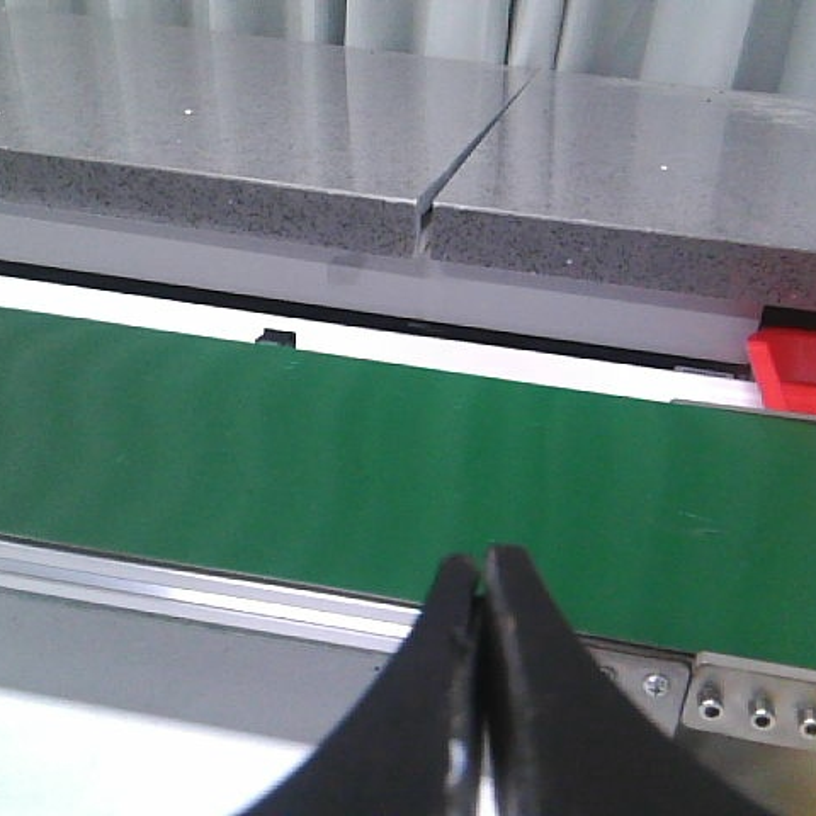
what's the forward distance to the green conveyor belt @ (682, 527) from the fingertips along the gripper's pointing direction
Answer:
around 6.5 in
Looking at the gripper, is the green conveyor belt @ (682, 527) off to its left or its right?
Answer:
right
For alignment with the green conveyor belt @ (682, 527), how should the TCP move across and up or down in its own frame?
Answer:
right: 2.7 in; down: 3.2 in
